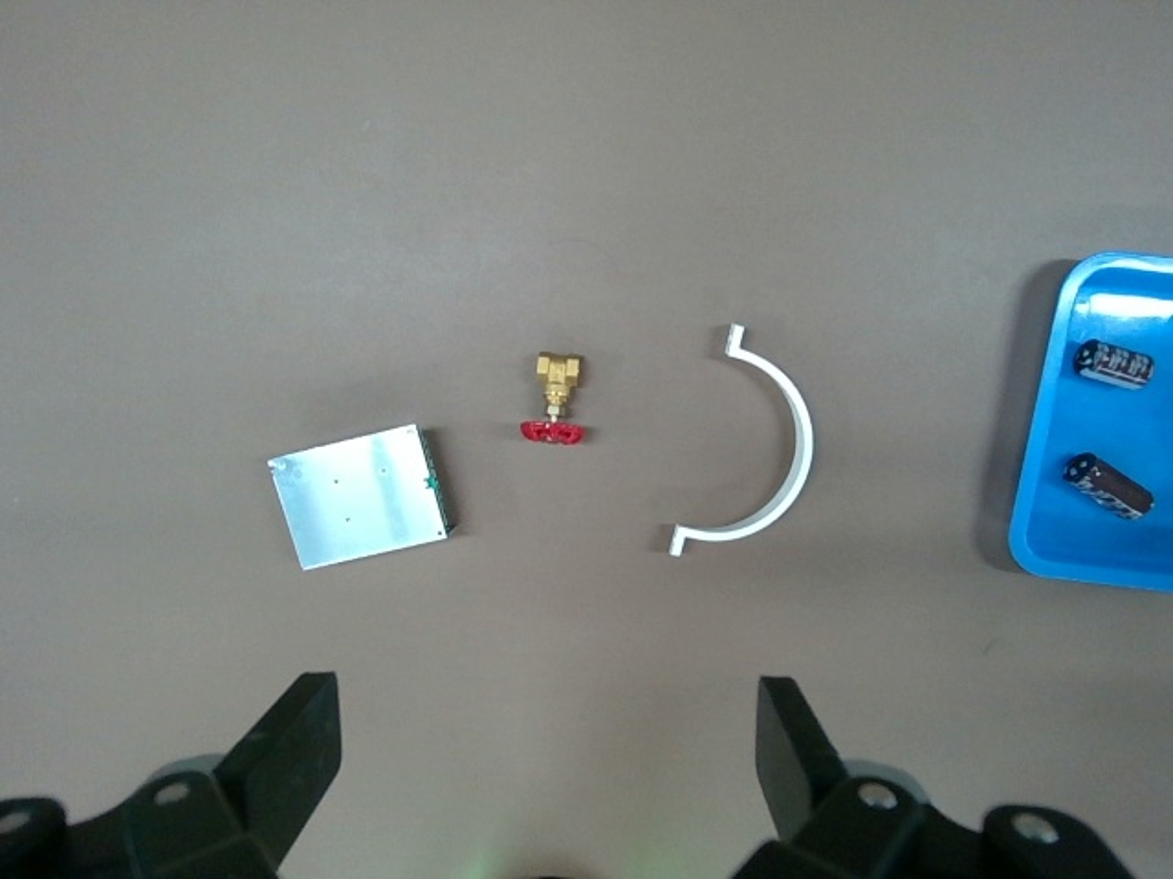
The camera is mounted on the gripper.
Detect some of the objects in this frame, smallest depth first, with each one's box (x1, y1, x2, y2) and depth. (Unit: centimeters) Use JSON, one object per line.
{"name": "black cylindrical capacitor", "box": [1074, 339, 1155, 390], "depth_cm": 55.9}
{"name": "black cylindrical capacitor", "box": [1063, 452, 1155, 520], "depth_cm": 57.3}
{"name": "blue plastic tray", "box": [1010, 253, 1173, 591], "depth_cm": 57.4}
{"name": "brass valve", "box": [537, 352, 581, 423], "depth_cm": 57.8}
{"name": "silver metal box", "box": [269, 425, 451, 570], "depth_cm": 58.6}
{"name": "white curved handle", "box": [669, 324, 814, 557], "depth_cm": 58.7}

